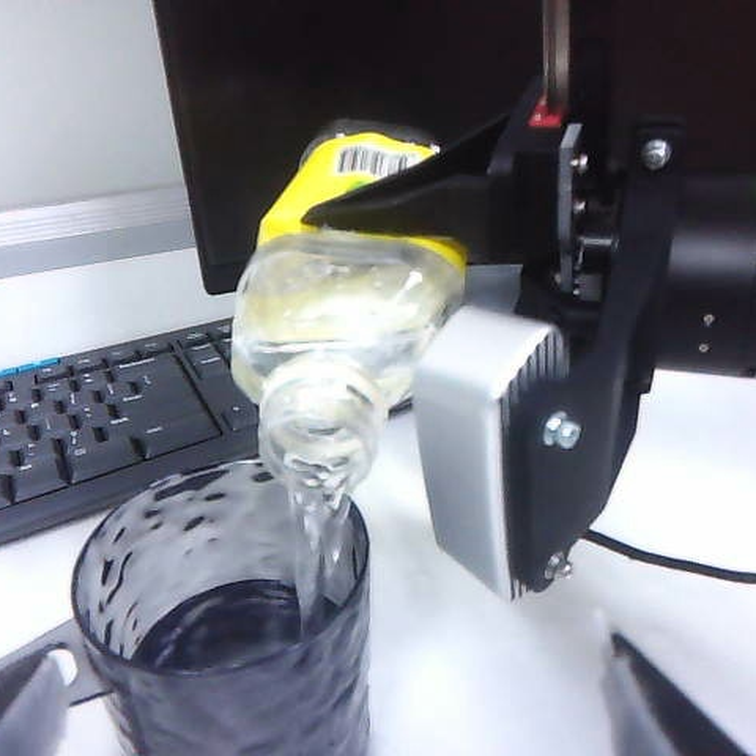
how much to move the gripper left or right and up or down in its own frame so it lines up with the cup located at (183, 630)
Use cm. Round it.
left by 6 / down by 10
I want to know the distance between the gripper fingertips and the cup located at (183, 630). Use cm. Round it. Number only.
15
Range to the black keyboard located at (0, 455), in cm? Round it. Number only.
34
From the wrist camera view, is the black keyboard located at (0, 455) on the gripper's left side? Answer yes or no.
yes
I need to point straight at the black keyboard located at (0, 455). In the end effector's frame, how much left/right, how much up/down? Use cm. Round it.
left by 18 / down by 12
